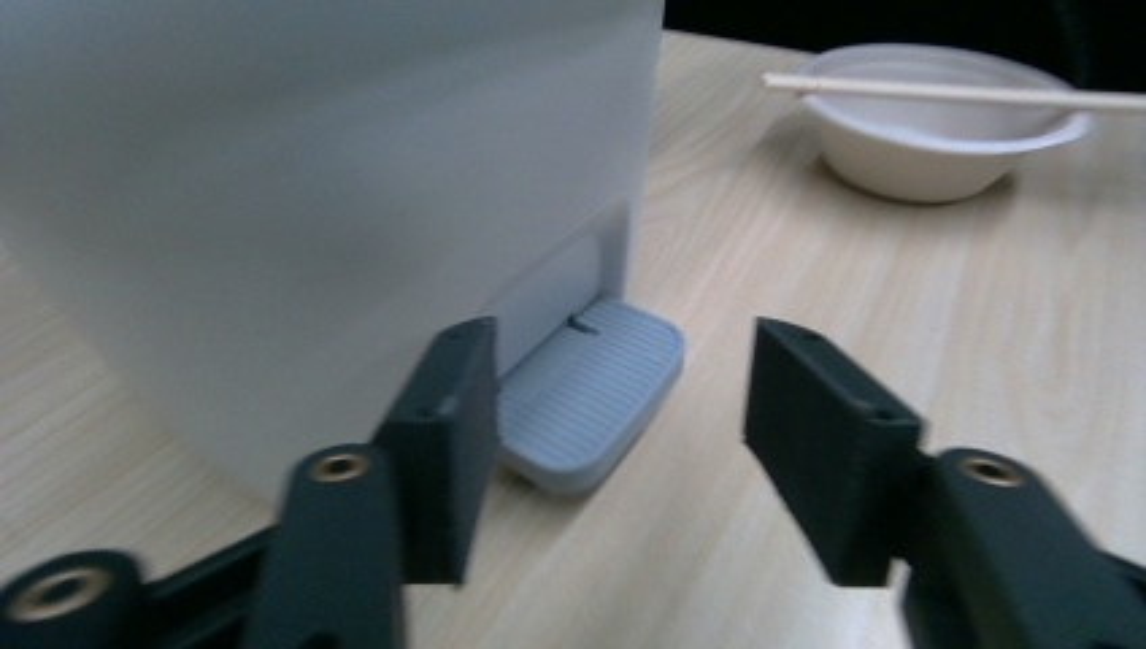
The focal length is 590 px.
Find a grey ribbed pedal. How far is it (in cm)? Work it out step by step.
Position in the image: (587, 385)
Edge pixels: (535, 352), (640, 434)
Apparent span = sqrt((640 - 535)^2 + (434 - 352)^2) = 133 px
Actual span ≈ 4.3 cm
Depth = focal length * actual span / apparent span = 590 * 4.3 / 133 = 19.1 cm
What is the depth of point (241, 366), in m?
0.131
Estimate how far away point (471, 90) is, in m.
0.126
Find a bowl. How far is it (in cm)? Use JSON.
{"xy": [920, 152], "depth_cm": 25.5}
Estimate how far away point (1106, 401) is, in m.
0.200
